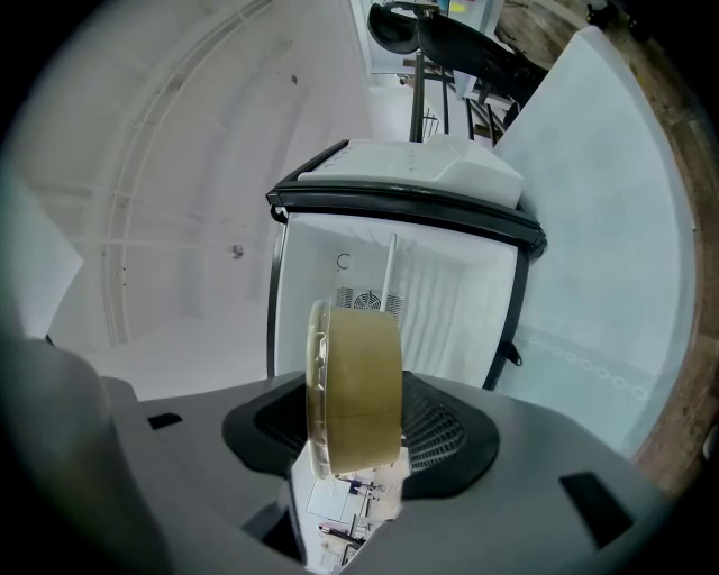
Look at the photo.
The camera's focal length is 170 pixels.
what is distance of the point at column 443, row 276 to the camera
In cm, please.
roughly 43.5 cm
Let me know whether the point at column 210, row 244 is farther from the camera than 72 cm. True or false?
true
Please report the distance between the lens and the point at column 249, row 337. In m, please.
roughly 1.867 m
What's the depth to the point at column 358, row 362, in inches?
roughly 3.5 in
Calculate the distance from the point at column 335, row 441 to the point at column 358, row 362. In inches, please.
roughly 1.9 in
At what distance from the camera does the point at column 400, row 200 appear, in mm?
roughly 217 mm
